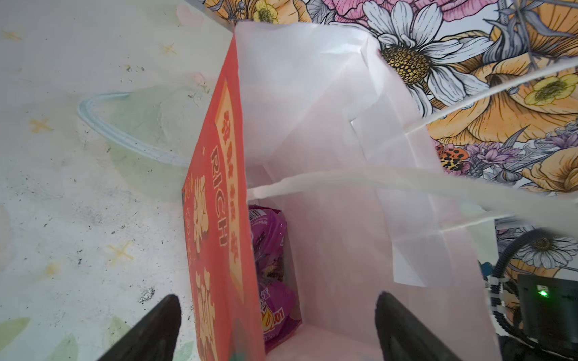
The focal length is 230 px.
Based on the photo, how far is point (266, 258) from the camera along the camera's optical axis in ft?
0.974

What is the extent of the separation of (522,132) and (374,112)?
1.743 ft

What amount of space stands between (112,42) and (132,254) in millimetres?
317

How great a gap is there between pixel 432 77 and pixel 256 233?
17.79 inches

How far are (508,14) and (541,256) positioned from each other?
589 mm

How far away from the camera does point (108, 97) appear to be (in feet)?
1.064

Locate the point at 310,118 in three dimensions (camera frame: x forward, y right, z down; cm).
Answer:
(23.1, 2.1, -5.9)

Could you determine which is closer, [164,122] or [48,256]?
[48,256]

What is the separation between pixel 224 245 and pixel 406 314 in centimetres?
8.6

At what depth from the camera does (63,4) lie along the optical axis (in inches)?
13.30

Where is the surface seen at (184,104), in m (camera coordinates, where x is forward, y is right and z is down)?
(0.373, -0.175, -0.120)

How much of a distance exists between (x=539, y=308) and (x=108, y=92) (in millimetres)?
581

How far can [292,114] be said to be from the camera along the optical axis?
0.224 m

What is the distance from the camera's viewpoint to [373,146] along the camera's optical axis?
0.629ft

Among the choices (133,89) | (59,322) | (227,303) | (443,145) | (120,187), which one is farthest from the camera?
(443,145)

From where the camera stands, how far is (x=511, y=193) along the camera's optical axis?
0.108 meters

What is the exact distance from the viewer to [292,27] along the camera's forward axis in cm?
13.1

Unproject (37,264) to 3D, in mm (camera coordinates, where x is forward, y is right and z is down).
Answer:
(239, -278, 87)

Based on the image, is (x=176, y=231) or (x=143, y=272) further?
(x=176, y=231)

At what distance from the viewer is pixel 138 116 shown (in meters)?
0.335

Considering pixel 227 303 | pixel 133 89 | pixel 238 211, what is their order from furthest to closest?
pixel 133 89
pixel 227 303
pixel 238 211

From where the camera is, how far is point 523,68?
41.0 cm

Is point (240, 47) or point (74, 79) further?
point (74, 79)
